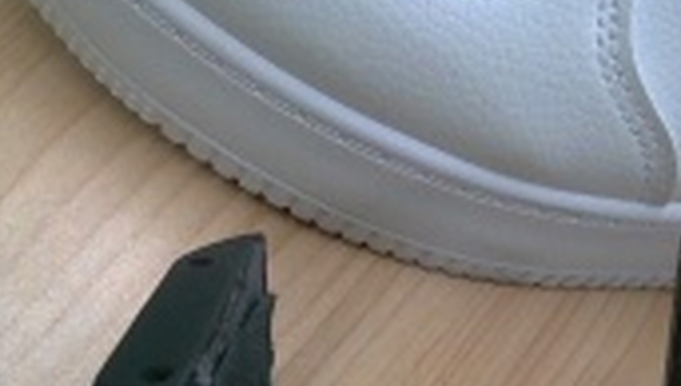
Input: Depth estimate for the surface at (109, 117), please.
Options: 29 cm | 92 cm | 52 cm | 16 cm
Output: 16 cm
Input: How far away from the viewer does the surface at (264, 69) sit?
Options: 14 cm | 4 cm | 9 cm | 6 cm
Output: 14 cm
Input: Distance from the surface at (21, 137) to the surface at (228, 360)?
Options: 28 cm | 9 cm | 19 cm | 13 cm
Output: 9 cm
